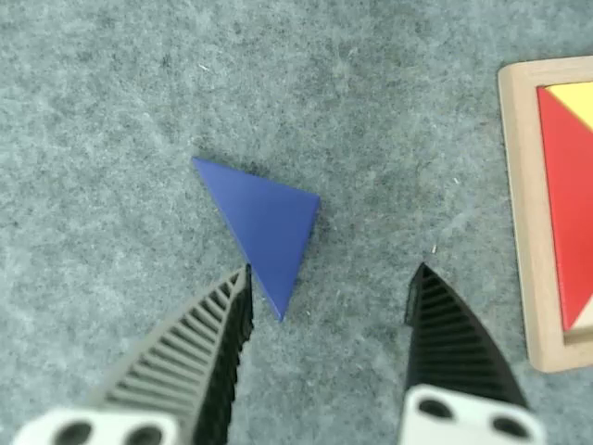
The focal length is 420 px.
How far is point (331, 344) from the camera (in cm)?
16.2
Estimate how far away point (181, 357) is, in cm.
8.9
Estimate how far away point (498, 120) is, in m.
0.171
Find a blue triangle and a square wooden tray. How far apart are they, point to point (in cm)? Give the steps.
Blue triangle: pixel (264, 223), depth ≈ 14.9 cm
Square wooden tray: pixel (519, 185), depth ≈ 16.6 cm
Gap in the image plane ≈ 10.1 cm
Depth gap = 16.6 − 14.9 = 1.7 cm
Total distance = √(gap in the image plane² + depth gap²) = √(10.1² + 1.7²) = 10.2 cm
